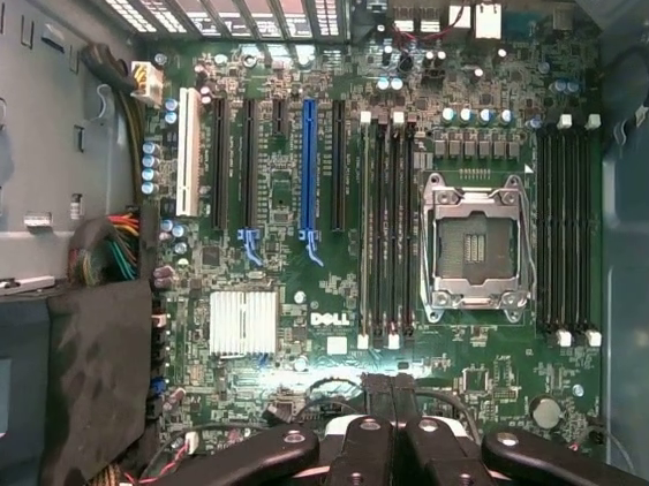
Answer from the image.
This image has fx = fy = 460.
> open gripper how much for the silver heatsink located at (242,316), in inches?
around 1.7in
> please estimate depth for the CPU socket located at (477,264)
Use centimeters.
around 31.8cm
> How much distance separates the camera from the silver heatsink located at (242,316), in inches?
around 12.1in
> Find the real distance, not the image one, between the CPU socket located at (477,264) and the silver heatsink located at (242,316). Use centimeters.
around 16.6cm
